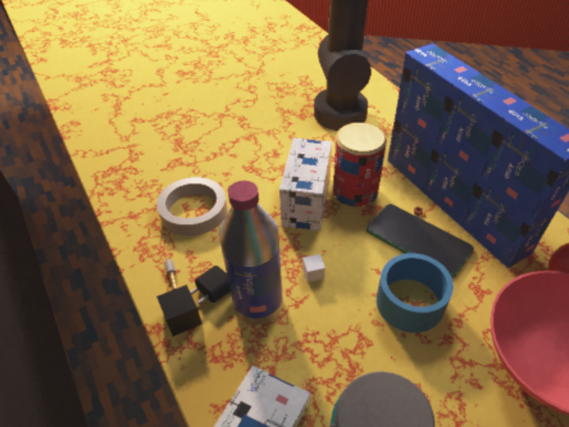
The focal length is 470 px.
- Can you tell how far the box @ (305, 184) is from the camera?
1: 66.0 cm
2: 46.6 cm
- 1
- does the camera sit more than 100 cm from the point at (245, 293)
1: Yes
2: No
- 2
- Which is closer to the camera if you compare the point at (337, 413) and the point at (499, 225)?
1: the point at (337, 413)
2: the point at (499, 225)
- 1
- Is it the point at (163, 413) or the cube @ (313, 268) that's farther from the camera?
1: the point at (163, 413)
2: the cube @ (313, 268)
- 1
- How far into the scene is the point at (340, 308), counting from the camera?
1: 60.2 cm
2: 98.7 cm
- 1
- what depth is the point at (546, 282) at
1: 39.1 cm
2: 56.9 cm
- 2
